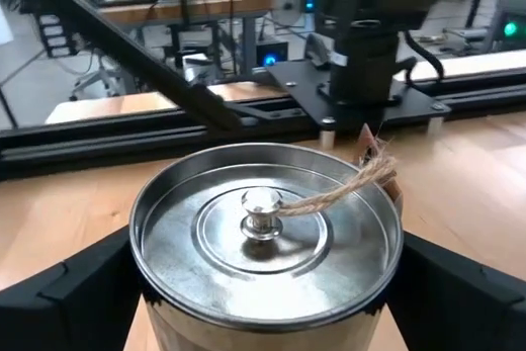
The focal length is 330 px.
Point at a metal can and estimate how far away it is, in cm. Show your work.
Pixel: (266, 283)
Opposite edges: (134, 253), (400, 253)
Size in the image = 400 - 134 = 266 px
Physical size ~ 6.6 cm
Depth = focal length * physical size / size in the image = 330 * 6.6 / 266 = 8.2 cm
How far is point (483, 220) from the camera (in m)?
0.21
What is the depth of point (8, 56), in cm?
390.8
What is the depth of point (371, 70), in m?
0.29
